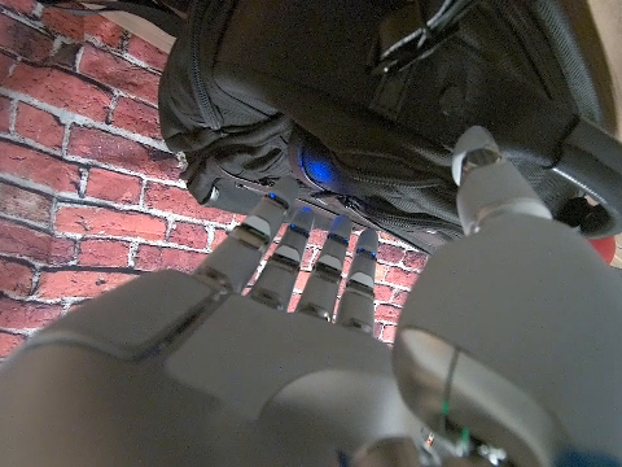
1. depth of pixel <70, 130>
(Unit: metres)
The camera sees pixel <70, 130> at a depth of 0.605 metres.
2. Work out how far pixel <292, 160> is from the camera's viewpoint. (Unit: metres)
The camera is separated from pixel <292, 160> by 0.207 metres.
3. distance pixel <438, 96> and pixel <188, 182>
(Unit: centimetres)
The estimated distance from pixel <188, 182> to pixel <438, 96> is 34.4 centimetres.
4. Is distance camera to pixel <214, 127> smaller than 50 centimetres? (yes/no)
yes
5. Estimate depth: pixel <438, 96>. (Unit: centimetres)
Pixel <438, 96> sits 12.4 centimetres from the camera.
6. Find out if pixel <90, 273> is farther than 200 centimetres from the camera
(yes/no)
no
